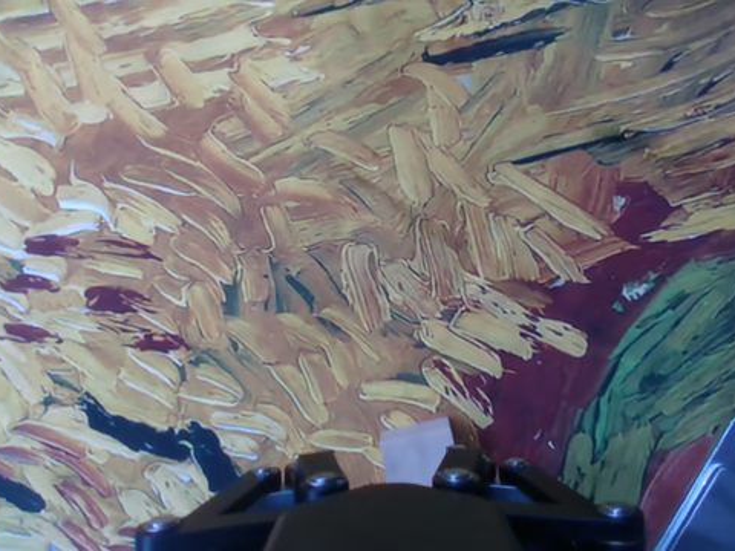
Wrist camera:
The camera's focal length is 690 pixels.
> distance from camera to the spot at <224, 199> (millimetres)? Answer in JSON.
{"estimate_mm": 318}
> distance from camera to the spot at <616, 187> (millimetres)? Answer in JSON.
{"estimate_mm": 304}
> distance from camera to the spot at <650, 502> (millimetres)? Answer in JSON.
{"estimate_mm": 295}
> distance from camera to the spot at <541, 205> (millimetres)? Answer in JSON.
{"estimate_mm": 307}
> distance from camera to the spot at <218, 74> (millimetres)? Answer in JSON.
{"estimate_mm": 322}
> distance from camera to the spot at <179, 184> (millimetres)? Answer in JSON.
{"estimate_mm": 320}
